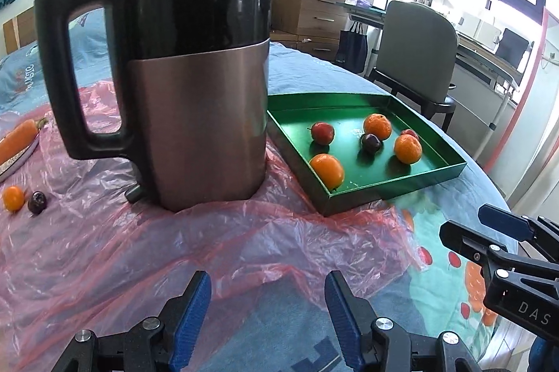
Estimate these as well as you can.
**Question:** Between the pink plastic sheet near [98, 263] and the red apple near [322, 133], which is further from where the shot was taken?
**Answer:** My answer is the red apple.

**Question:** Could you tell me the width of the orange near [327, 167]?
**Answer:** Close to 39 mm.

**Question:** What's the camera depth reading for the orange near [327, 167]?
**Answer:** It's roughly 241 mm from the lens.

